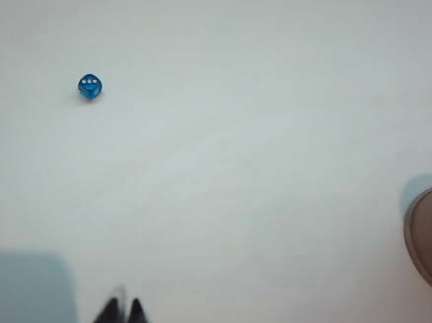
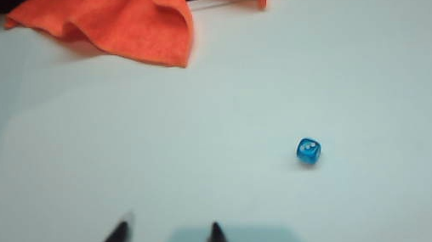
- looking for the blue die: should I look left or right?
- right
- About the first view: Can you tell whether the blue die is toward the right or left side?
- left
